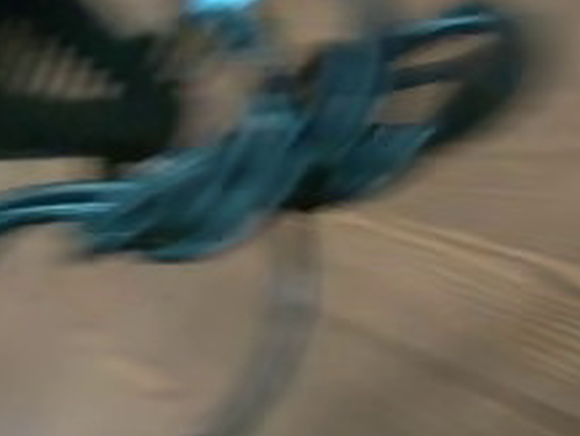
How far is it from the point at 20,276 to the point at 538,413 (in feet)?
1.97

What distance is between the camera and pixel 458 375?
17.63 inches

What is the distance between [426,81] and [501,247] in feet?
1.00

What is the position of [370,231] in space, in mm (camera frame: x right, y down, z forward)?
(53, 9, 559)

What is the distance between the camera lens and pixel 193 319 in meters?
0.63

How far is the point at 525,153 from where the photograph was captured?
1.662 ft

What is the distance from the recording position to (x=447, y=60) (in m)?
0.19

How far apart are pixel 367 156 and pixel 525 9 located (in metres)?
0.44

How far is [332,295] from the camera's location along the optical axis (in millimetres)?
549

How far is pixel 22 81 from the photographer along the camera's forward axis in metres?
0.21

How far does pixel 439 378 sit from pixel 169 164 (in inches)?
11.70

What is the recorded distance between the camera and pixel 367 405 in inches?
18.88

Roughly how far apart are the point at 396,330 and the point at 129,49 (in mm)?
308

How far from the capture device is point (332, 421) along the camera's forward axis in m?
0.49

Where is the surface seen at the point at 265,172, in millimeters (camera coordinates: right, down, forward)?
(-5, -9, 183)

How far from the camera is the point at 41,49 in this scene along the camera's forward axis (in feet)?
0.70

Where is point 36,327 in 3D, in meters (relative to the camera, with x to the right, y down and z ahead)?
(-0.225, 0.099, 0.786)
